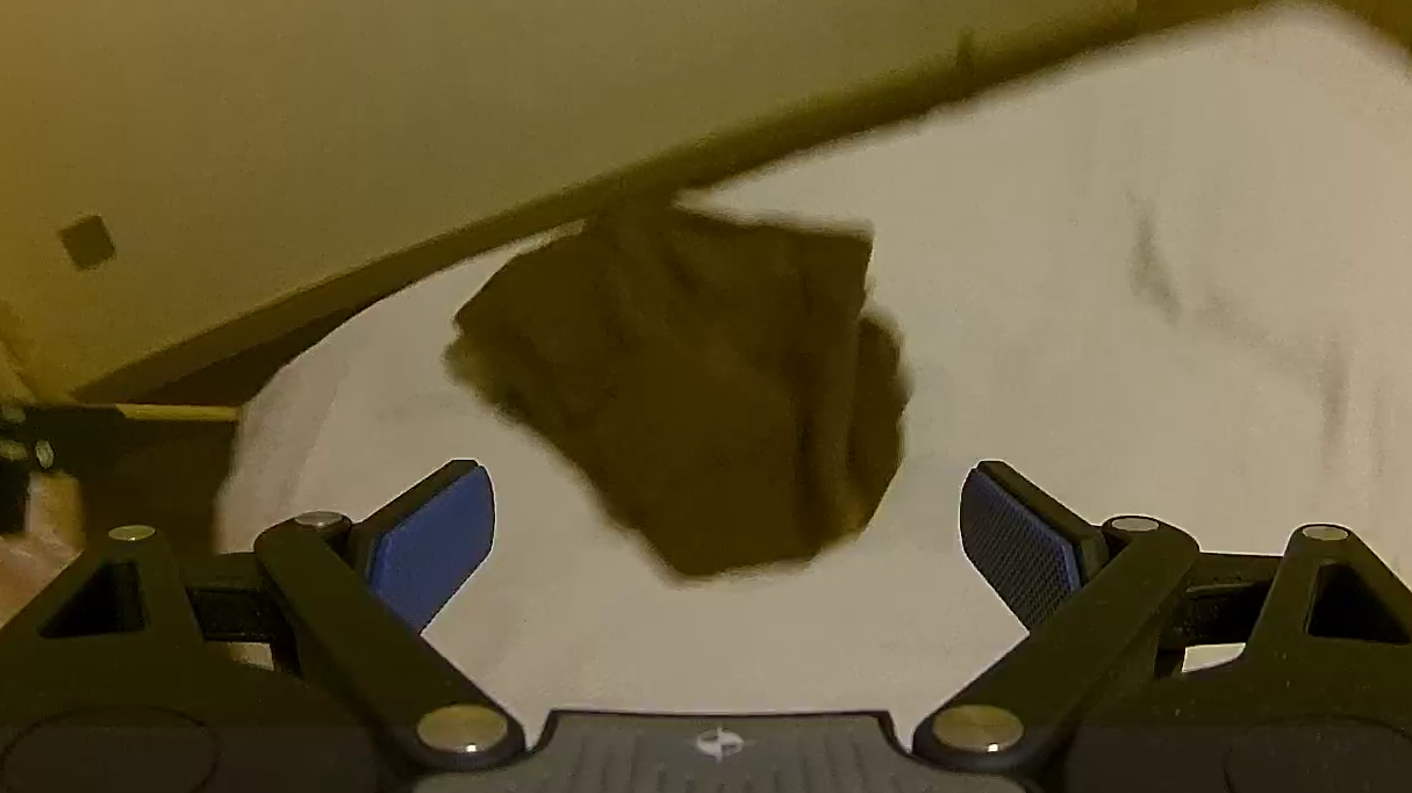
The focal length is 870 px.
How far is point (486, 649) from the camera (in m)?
0.43
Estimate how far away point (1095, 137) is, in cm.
72.8
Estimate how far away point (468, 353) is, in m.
0.57
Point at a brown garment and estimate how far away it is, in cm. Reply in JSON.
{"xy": [707, 363], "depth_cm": 51.7}
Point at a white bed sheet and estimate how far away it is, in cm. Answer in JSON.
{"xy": [1242, 280], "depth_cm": 60.7}
